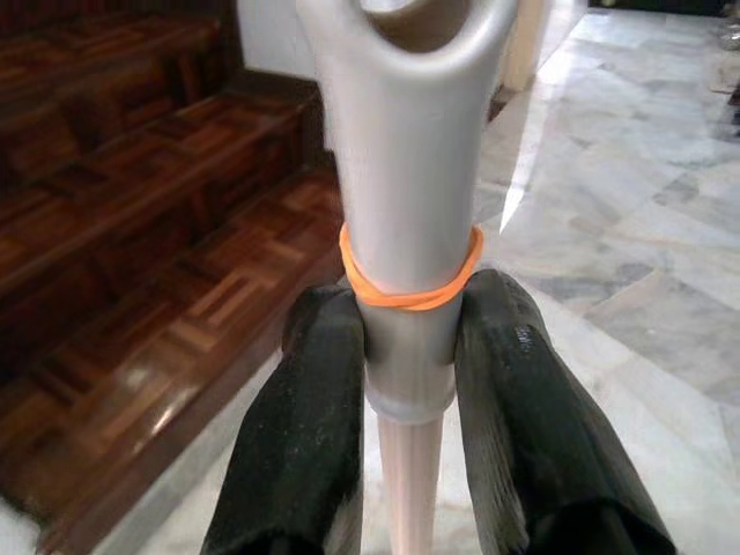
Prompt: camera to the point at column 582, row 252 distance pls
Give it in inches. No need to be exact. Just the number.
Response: 50

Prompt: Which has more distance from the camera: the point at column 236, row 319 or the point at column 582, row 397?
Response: point at column 236, row 319

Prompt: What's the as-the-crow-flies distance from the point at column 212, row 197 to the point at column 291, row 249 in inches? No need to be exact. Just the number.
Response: 8

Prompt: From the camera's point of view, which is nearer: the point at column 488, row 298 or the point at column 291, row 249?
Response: point at column 488, row 298

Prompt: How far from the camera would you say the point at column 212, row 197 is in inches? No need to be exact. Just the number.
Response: 38

